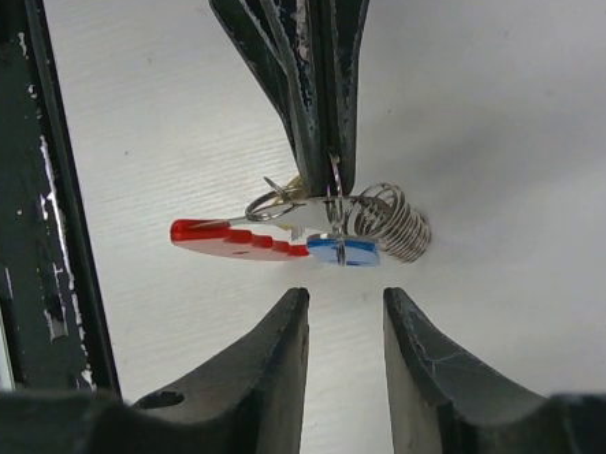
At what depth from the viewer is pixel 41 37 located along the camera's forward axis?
0.349 metres

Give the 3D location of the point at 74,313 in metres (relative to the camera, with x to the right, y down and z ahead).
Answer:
(-0.133, 0.051, 0.324)

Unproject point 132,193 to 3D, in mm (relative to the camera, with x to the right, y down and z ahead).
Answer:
(-100, -20, 327)

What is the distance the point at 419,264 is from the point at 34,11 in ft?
0.938

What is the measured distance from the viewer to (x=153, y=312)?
12.46 inches

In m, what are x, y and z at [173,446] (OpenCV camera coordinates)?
(-0.011, 0.018, 0.045)

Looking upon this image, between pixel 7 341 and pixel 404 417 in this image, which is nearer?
pixel 404 417

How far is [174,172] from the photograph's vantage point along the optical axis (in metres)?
0.323

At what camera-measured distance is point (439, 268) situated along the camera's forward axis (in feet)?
0.949

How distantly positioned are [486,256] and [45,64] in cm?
29.0

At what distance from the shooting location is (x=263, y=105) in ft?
1.042

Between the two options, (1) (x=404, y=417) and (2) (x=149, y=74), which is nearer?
(1) (x=404, y=417)

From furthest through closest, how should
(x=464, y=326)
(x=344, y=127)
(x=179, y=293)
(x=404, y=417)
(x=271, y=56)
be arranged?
(x=179, y=293) > (x=464, y=326) > (x=271, y=56) > (x=344, y=127) > (x=404, y=417)

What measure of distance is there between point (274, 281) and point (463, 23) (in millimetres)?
183

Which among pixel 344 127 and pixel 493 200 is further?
pixel 493 200

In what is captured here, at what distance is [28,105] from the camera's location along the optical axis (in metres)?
0.343

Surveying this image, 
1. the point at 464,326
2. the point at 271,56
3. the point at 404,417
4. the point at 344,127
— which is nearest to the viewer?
the point at 404,417

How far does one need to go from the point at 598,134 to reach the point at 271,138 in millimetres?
184

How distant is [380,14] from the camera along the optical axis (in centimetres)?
31.1

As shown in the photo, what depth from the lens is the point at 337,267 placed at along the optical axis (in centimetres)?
29.9

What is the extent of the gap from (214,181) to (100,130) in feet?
0.258

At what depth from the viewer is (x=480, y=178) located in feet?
0.953

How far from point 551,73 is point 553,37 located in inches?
0.83
